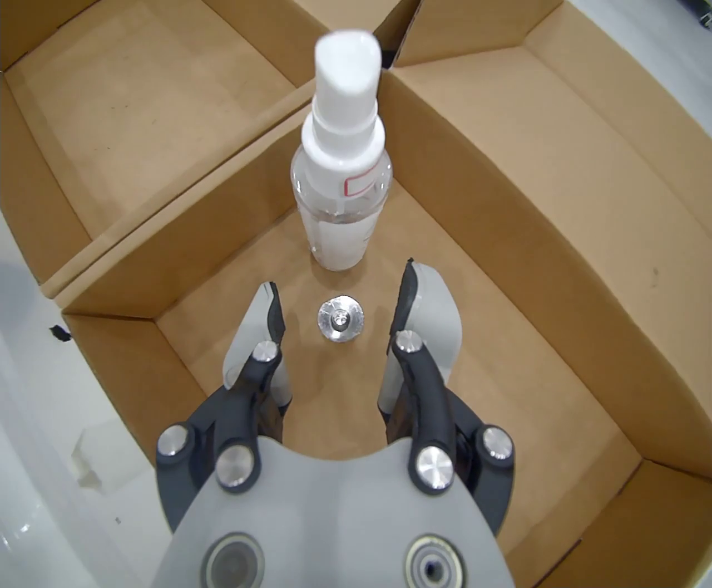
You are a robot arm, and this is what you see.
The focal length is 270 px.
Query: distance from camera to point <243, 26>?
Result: approximately 21.3 cm
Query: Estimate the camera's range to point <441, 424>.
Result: approximately 6.5 cm
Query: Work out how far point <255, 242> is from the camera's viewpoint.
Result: approximately 19.5 cm
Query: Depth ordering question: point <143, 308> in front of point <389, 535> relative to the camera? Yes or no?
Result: no
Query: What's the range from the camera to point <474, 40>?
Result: approximately 17.4 cm
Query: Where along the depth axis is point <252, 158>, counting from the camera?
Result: approximately 13.5 cm
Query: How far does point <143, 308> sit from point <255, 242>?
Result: approximately 8.2 cm
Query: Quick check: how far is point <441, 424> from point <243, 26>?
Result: approximately 31.4 cm
